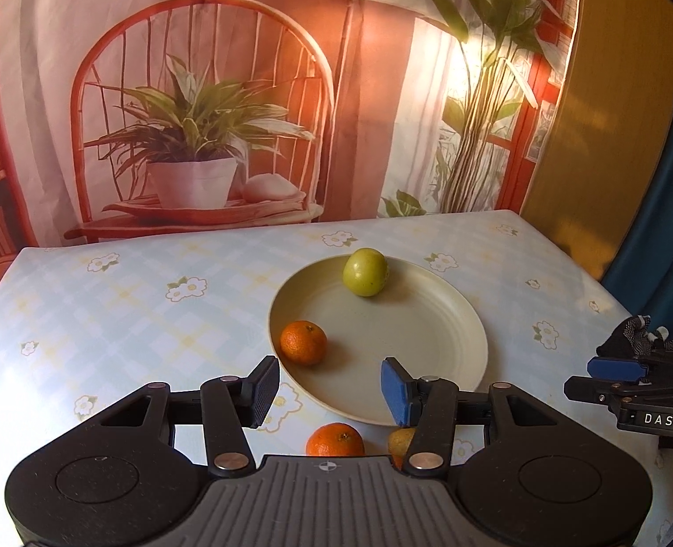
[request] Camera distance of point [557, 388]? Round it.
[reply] 27 centimeters
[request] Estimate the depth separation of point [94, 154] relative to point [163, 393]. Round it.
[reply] 29 centimeters
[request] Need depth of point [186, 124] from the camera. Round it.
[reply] 41 centimeters
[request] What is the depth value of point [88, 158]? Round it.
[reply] 38 centimeters
